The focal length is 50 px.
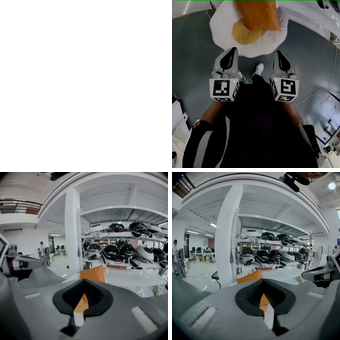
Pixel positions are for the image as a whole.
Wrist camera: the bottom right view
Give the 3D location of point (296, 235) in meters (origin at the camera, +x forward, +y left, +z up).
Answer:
(1.292, -1.351, 0.708)

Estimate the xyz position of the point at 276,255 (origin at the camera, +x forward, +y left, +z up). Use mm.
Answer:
(982, -436, 17)

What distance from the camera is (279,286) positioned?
0.218ft

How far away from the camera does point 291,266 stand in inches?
62.70

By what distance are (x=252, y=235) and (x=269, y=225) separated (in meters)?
0.532

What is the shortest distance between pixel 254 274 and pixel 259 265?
0.196 metres

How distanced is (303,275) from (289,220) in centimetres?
286.8

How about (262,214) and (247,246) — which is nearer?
(262,214)

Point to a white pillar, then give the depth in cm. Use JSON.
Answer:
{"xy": [227, 237], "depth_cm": 61.8}

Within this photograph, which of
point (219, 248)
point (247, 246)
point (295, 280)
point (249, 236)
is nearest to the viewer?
point (219, 248)

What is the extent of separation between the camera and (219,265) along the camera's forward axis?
667 mm

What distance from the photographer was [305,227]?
5.853ft

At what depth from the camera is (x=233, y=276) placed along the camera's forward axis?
0.823 m

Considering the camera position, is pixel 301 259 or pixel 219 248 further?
pixel 301 259

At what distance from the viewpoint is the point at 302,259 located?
95.5 cm

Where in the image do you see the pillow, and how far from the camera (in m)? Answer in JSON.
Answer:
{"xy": [250, 276], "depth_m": 0.670}

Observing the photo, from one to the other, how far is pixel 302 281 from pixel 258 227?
85.58 inches

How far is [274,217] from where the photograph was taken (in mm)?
1877

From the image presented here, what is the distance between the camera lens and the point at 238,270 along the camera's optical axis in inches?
55.65
